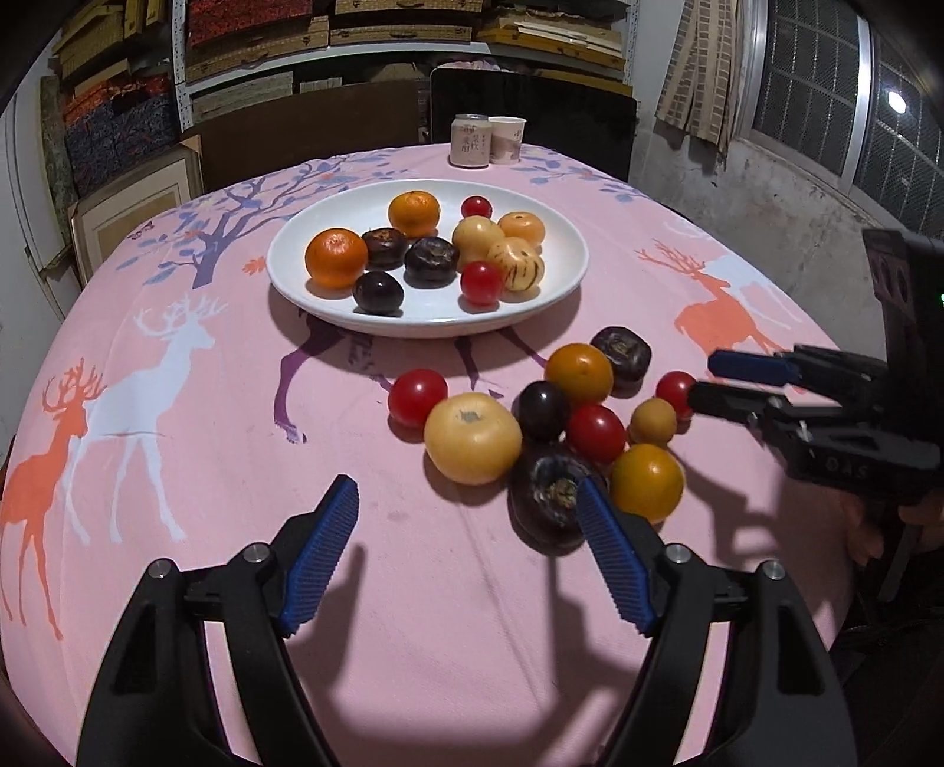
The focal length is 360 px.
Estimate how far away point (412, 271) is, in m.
0.250
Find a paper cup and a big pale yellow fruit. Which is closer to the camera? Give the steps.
Paper cup: at (507, 139), depth ≈ 50.3 cm
Big pale yellow fruit: at (472, 438), depth ≈ 14.9 cm
Comparison: 14.9 < 50.3
Answer: big pale yellow fruit
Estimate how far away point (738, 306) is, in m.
0.295
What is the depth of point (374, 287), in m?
0.213
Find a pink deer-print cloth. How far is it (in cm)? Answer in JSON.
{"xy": [206, 472], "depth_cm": 15.4}
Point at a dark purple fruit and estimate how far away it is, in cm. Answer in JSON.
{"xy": [545, 502], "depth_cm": 14.2}
